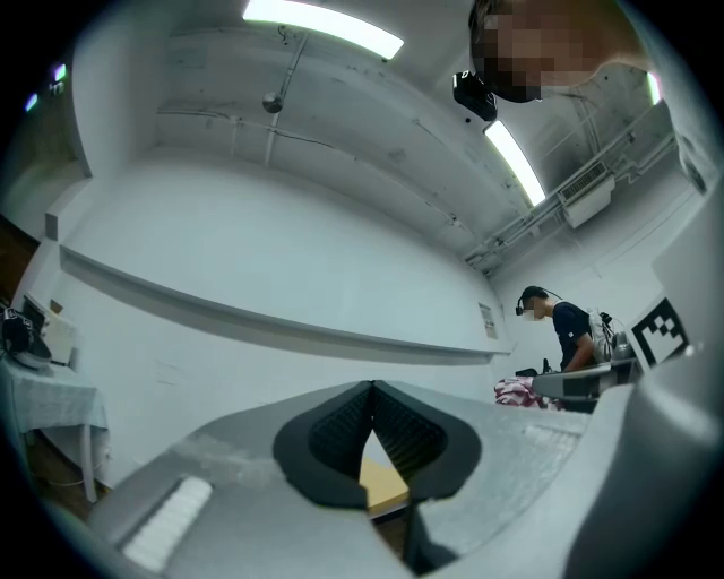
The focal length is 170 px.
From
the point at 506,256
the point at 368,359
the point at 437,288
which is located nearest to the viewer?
the point at 368,359

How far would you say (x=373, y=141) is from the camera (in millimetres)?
1458

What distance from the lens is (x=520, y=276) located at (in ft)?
7.554

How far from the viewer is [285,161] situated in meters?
1.460

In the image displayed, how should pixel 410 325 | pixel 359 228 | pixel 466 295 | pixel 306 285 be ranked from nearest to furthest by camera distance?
pixel 306 285 → pixel 410 325 → pixel 359 228 → pixel 466 295

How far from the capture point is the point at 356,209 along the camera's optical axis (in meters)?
1.790

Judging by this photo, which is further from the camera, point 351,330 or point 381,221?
point 381,221

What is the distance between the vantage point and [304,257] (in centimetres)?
120.1

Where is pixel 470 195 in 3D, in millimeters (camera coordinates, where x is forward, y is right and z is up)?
(1851, 1371, 1281)

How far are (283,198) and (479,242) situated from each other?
2.629 meters

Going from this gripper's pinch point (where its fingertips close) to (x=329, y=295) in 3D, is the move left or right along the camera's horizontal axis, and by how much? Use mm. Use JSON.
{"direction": "left", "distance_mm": 250}

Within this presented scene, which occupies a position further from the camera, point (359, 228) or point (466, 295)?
point (466, 295)

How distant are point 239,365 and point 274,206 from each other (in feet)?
4.123

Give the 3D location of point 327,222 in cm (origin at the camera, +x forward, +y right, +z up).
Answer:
(147.9, -34.4, 64.7)

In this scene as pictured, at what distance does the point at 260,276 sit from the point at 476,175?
2.499 metres

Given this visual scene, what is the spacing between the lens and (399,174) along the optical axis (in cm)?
172.6

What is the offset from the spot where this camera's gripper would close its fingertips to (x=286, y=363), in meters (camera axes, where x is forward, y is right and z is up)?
(0.858, -0.497, -0.390)

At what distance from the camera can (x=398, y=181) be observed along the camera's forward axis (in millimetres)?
1592

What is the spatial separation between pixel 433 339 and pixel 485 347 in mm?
1002

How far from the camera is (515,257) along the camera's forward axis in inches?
95.52

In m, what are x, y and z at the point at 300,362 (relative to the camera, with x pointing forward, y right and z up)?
(1.011, -0.414, -0.447)

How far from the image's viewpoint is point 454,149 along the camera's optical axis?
4.671ft

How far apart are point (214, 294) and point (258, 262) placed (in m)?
0.340

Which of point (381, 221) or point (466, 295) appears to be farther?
point (466, 295)

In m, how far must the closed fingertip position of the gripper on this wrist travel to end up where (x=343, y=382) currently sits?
1.129

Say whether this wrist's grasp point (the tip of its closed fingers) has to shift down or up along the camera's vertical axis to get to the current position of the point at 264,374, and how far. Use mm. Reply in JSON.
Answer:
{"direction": "down", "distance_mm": 437}

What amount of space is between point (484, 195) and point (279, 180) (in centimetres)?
247.8
